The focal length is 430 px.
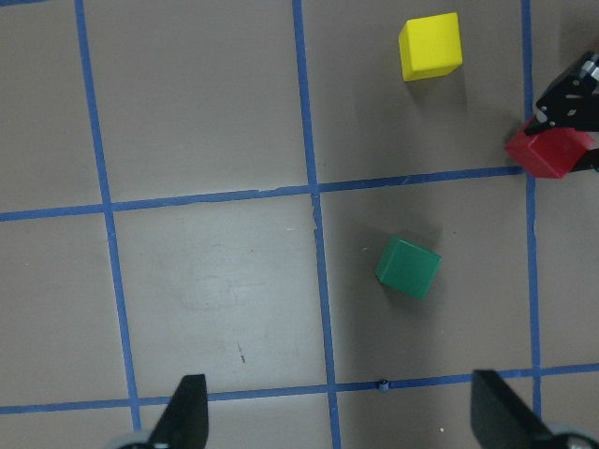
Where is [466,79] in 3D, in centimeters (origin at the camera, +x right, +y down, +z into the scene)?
(17.9, -16.0, 47.3)

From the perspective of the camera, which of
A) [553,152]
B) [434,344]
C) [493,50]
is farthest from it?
[434,344]

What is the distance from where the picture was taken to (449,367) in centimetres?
51.0

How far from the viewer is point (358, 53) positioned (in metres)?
0.473

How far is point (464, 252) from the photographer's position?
1.622ft

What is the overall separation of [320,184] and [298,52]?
14.6 centimetres

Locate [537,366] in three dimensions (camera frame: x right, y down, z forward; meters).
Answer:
(0.276, 0.164, 0.507)

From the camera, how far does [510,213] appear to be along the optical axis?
0.488 meters

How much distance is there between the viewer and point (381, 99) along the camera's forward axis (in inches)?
18.82

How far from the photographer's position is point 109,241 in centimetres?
50.5

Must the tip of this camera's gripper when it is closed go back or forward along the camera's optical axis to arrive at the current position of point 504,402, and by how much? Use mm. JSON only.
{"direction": "back", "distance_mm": 38}

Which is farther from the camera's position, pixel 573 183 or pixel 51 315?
pixel 51 315

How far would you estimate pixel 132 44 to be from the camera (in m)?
0.479

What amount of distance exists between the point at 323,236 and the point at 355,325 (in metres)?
0.111

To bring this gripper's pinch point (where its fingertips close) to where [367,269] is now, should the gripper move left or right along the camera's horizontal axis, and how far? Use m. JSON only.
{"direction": "right", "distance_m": 0.063}

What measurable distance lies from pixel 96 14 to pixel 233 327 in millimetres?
384

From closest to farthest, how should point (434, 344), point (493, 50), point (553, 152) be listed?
point (553, 152)
point (493, 50)
point (434, 344)

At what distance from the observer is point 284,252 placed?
1.642 ft

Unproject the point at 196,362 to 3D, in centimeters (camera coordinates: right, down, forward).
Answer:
(-12.7, 16.3, 51.9)

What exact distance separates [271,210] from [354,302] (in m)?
0.143

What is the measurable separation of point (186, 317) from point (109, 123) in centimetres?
24.0

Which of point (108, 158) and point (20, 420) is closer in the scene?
point (108, 158)

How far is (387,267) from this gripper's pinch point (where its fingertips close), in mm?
297

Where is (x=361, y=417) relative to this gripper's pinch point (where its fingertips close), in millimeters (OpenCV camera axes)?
(59, 172, 360)

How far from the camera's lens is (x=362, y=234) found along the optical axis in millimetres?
496

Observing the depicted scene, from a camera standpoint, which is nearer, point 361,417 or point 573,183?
point 573,183

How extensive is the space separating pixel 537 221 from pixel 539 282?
71mm
